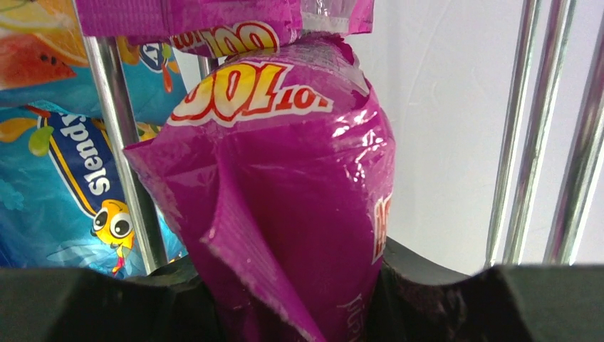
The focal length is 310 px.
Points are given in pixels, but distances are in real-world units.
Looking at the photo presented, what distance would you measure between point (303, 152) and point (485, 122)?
12.93 inches

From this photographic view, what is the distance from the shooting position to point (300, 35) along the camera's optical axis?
109 mm

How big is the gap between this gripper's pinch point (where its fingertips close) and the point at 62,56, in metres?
0.15

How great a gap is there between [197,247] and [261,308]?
21mm

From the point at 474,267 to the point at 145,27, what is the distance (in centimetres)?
41.3

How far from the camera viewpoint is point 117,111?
0.359 ft

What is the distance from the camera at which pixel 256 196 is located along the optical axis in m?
0.07

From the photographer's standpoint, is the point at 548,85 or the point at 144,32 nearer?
the point at 144,32

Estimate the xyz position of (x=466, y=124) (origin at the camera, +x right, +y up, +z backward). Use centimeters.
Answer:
(17.6, 5.4, -33.2)

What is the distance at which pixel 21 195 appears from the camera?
18.8 cm

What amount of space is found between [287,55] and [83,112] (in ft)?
0.56

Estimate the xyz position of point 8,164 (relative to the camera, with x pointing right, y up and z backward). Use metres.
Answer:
(-0.178, 0.006, -0.184)

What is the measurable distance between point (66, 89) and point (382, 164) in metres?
0.18

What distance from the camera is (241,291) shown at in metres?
0.07

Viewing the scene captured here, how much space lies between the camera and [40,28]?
15.7cm

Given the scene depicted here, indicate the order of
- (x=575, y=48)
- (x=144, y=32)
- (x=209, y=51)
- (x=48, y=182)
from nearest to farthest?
(x=144, y=32) < (x=209, y=51) < (x=48, y=182) < (x=575, y=48)

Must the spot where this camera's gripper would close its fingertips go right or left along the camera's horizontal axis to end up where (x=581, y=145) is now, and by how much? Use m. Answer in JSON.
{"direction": "right", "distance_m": 0.101}

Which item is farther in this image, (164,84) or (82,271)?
(164,84)

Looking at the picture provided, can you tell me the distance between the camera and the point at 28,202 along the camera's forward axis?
19.1 centimetres

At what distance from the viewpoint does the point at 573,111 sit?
0.30 m

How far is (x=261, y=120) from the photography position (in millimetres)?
65

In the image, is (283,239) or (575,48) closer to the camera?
(283,239)

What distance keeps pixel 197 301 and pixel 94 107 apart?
0.598 feet

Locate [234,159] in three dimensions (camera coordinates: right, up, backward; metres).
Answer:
(-0.015, 0.003, -0.065)

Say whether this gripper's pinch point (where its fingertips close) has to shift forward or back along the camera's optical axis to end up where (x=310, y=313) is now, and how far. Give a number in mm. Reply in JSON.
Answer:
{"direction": "back", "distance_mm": 73}

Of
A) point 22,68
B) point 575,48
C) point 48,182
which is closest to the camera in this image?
point 22,68

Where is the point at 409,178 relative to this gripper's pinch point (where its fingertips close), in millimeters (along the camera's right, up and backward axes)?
(127, 14, -220)
